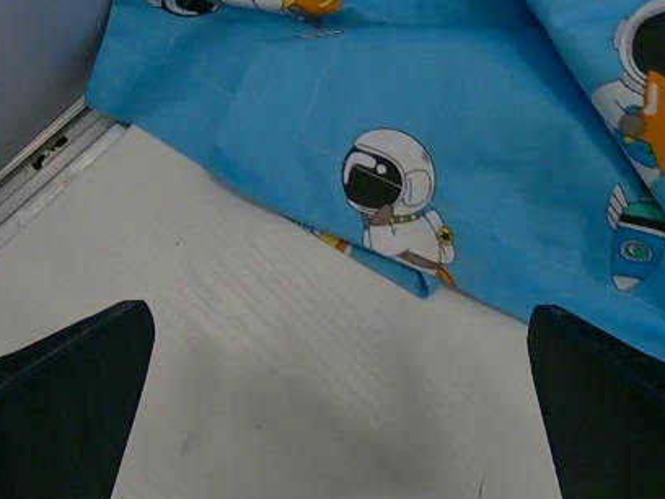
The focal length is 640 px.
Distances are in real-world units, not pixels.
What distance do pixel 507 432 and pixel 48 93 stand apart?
8.74 inches

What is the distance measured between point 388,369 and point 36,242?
0.463 feet

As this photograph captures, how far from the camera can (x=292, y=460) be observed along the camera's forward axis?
9.20 inches

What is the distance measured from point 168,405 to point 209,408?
0.01 metres

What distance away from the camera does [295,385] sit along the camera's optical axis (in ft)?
0.79

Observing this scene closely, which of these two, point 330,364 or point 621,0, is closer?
point 621,0

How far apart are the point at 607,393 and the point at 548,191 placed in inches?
5.91

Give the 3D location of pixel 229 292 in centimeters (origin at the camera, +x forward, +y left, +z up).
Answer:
(24.4, 3.9, -1.6)

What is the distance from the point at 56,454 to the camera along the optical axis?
107mm

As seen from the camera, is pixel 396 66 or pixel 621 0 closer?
pixel 621 0

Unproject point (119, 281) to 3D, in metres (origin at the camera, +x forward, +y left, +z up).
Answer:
(0.242, 0.079, -0.012)

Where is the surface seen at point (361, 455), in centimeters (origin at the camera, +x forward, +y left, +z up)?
(23.6, -1.1, -7.6)

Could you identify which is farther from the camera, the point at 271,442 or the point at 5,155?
the point at 5,155

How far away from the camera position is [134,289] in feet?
0.79

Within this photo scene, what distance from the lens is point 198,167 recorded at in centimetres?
25.4

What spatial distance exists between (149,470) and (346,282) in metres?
0.10

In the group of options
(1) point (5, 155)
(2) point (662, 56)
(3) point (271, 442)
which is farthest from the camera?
(1) point (5, 155)

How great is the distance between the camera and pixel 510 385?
0.806 ft

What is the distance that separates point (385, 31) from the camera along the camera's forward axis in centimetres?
24.7

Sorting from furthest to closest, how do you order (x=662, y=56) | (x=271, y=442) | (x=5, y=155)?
(x=5, y=155), (x=271, y=442), (x=662, y=56)

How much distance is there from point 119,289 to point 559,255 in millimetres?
168

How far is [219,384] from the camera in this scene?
0.24 meters

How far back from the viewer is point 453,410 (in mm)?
242
